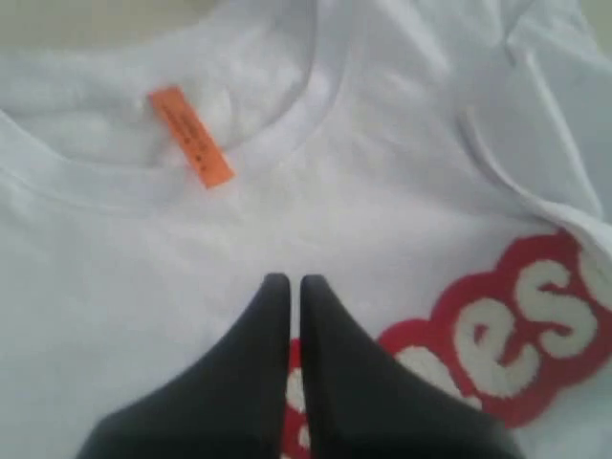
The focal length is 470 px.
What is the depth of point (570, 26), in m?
0.279
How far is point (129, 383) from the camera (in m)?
0.173
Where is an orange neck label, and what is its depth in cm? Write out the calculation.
Location: (192, 137)
Opposite edges: (159, 87), (223, 184)
Span in pixels = sqrt((223 - 159)**2 + (184 - 87)**2) = 116 px
Real span ~ 5.1 cm
Depth = focal length * real span / span in pixels = 470 * 5.1 / 116 = 20.7 cm
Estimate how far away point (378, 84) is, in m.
0.235
